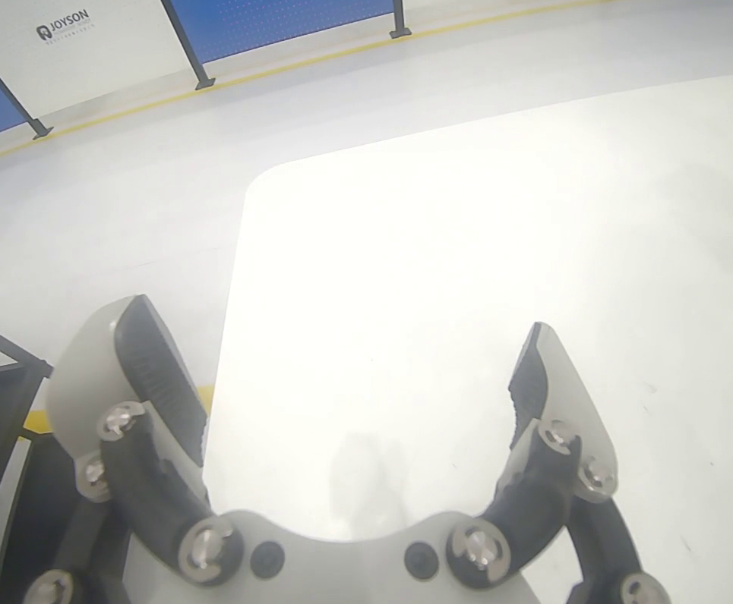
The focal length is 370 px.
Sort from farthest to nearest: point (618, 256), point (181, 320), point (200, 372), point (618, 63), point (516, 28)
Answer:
point (516, 28)
point (618, 63)
point (181, 320)
point (200, 372)
point (618, 256)

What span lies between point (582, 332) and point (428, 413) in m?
0.125

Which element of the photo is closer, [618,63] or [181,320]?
[181,320]

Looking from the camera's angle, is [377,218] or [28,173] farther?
[28,173]

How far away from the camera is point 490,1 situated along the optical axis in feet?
8.033

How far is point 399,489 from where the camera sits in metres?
0.216

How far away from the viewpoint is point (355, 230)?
367mm

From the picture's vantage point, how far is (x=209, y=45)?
244.7 centimetres

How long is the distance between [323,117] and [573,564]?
2179mm

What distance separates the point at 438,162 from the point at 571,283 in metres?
0.205

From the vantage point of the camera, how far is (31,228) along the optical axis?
1915 mm

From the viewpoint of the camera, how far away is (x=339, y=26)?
8.043 feet

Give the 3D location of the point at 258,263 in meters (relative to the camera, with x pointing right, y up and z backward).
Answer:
(-0.108, 0.039, -0.363)

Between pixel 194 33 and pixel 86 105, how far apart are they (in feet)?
3.559

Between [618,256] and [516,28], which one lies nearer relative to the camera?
[618,256]

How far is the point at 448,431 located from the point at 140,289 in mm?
1575

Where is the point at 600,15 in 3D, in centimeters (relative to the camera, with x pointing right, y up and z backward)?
(144.9, 177.2, -219.0)

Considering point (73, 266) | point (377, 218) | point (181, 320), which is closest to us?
point (377, 218)

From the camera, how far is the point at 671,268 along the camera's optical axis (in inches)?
11.03

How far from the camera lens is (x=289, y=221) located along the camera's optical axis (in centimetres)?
39.5

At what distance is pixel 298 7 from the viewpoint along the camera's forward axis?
234.8 cm

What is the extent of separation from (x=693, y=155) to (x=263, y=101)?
2433 millimetres

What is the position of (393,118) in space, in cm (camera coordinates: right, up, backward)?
(13.9, 93.1, -185.4)
